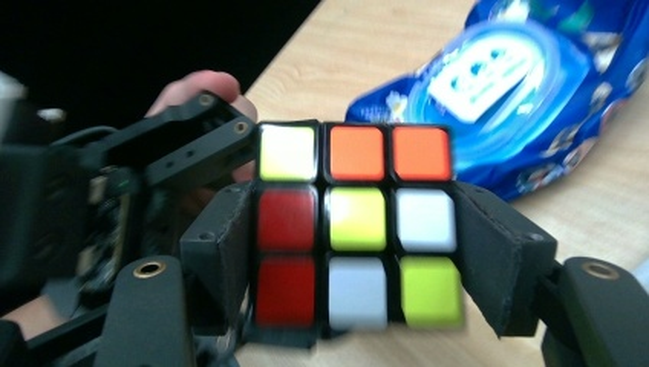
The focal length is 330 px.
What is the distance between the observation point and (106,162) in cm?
13.5

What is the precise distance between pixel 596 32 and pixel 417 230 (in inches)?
8.36

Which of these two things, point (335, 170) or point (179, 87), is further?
point (179, 87)

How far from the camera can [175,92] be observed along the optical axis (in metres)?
0.150

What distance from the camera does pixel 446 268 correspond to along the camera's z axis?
3.43 inches

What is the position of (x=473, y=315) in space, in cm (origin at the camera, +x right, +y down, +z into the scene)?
(8.0, 7.0, 17.5)

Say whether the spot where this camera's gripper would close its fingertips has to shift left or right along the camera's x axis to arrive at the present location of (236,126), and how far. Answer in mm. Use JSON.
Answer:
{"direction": "left", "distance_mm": 43}

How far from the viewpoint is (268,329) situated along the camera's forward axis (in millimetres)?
102

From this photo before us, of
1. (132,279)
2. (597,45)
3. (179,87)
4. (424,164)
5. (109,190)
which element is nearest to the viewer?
(132,279)

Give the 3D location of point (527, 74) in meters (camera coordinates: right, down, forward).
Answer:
(0.125, -0.067, 0.201)

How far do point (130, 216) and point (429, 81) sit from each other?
19.7 centimetres

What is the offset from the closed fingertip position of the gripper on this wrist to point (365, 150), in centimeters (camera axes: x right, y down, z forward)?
(0.5, -2.0, 0.2)

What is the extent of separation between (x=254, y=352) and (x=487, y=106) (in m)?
0.231

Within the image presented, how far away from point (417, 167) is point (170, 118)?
0.100 m

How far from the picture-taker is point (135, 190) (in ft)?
0.426

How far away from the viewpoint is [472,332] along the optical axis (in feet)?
0.563

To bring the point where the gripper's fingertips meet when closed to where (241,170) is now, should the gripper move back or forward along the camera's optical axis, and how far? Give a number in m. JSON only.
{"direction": "forward", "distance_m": 0.041}

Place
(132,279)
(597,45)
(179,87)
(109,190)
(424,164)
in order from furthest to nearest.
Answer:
(597,45) → (179,87) → (109,190) → (424,164) → (132,279)

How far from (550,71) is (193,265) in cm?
22.4

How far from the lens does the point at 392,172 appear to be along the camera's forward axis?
98mm

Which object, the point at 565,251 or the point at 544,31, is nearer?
the point at 565,251

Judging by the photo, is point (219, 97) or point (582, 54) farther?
point (582, 54)

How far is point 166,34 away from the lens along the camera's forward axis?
69.0cm

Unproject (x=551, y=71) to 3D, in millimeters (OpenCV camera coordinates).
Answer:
(136, -68, 196)

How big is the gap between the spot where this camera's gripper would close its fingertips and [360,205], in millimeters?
21

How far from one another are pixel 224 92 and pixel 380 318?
109 mm

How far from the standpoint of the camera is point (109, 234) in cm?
12.5
